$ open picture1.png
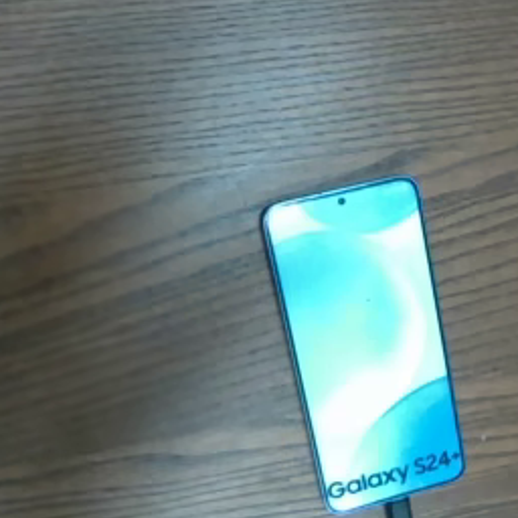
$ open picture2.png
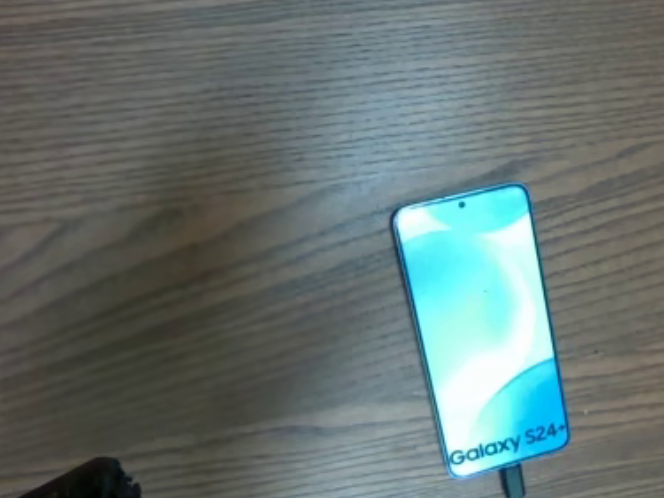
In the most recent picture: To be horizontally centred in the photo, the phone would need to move left.
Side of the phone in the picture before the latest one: right.
